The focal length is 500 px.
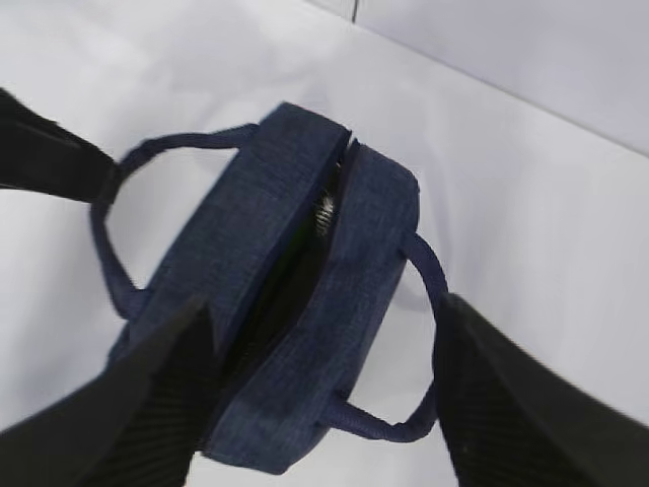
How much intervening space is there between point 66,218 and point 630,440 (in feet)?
1.664

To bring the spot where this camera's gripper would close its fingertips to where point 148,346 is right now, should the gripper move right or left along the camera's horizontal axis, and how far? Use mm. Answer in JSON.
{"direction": "left", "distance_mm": 32}

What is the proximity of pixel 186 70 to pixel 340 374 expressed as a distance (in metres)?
0.386

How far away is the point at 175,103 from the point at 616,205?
45.9 cm

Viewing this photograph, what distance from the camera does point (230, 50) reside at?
0.538 meters

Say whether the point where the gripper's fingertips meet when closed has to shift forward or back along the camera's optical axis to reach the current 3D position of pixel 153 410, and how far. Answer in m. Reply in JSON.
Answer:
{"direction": "back", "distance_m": 0.039}

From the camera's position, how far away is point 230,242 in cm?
29.3

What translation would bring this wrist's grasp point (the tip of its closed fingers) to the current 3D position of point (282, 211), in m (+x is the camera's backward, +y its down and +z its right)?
(-0.179, -0.034, -0.026)

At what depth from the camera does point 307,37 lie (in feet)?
1.795

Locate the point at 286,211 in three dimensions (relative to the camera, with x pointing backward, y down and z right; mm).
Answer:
(-300, -8, -24)

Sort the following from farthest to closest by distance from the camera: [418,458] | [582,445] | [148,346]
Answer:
[418,458] → [148,346] → [582,445]

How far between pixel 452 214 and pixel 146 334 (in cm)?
32.5

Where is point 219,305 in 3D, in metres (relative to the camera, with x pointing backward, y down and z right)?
(-0.282, 0.046, -0.061)

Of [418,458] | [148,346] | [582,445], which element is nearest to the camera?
[582,445]

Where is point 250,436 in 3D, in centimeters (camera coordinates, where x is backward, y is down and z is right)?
(-27.3, 11.5, -4.1)

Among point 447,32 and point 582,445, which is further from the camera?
point 447,32

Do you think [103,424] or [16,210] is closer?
[103,424]

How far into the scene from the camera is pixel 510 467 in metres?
0.080

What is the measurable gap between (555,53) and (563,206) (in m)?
0.149

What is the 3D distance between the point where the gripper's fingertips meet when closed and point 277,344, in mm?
172

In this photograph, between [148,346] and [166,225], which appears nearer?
[148,346]

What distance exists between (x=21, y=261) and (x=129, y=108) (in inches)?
7.09

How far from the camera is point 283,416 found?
0.271 meters

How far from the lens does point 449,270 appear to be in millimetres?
480

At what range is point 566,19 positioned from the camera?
0.412 metres

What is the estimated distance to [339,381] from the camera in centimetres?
27.6

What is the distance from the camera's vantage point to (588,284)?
0.480 meters
